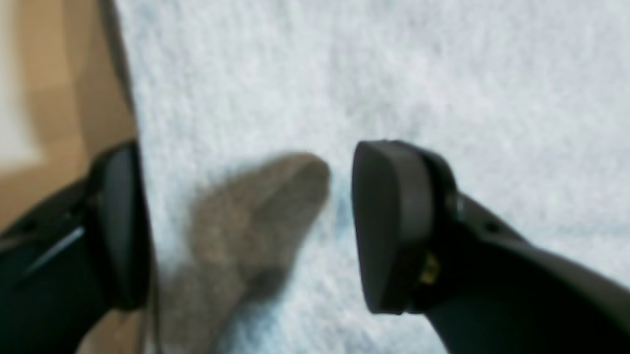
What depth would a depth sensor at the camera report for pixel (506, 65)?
174 mm
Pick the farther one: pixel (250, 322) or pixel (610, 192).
Pixel (610, 192)
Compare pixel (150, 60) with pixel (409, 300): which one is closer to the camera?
Pixel (409, 300)
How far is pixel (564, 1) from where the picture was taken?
183 mm
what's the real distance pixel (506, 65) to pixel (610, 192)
73 mm
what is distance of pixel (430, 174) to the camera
88 mm
